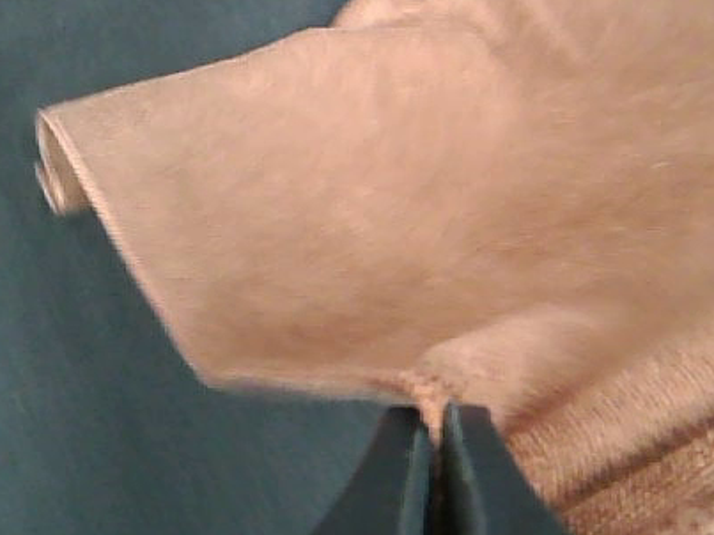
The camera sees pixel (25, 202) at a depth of 45.9 centimetres.
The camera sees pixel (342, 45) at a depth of 48.9 centimetres.
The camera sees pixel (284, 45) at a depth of 48.7 centimetres.
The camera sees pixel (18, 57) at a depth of 47.9 centimetres.
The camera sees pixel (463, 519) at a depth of 8.9 centimetres.
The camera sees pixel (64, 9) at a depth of 48.9 centimetres.
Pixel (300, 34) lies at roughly 49.3 centimetres from the camera.
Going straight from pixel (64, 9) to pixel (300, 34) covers 12.6 centimetres.
